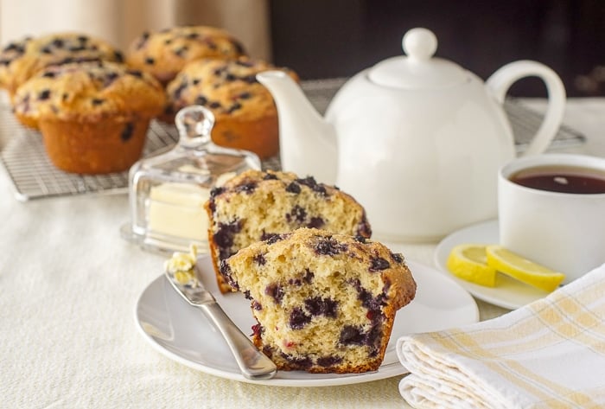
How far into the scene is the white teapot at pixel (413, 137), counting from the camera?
33.6 in

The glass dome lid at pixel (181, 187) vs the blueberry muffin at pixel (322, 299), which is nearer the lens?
The blueberry muffin

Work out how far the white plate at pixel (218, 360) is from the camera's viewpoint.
27.1 in

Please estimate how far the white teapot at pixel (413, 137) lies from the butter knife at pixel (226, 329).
8.4 in

